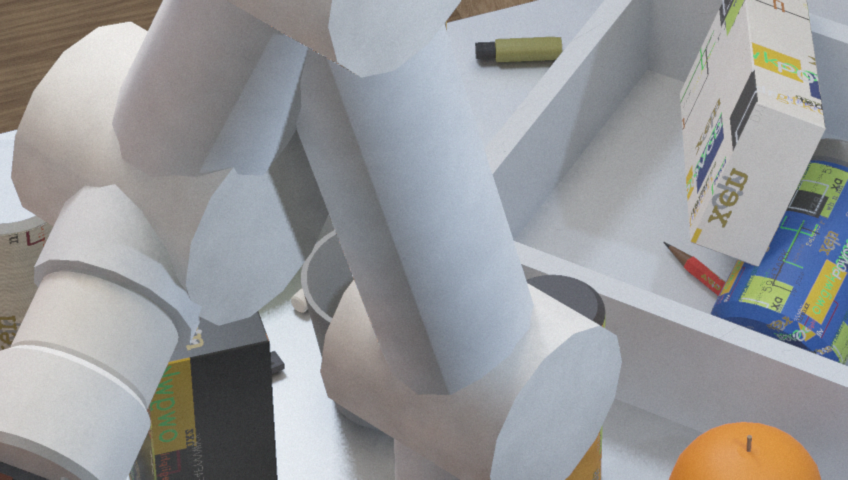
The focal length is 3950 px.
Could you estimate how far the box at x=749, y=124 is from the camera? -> roughly 2.06 metres
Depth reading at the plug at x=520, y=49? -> roughly 2.34 metres
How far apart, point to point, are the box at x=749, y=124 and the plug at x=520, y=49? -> roughly 0.30 metres
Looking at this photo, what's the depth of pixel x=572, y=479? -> roughly 2.06 metres
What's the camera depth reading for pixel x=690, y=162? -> roughly 2.16 metres
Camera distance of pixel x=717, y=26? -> roughly 2.22 metres
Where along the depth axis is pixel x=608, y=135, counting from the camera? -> roughly 2.29 metres
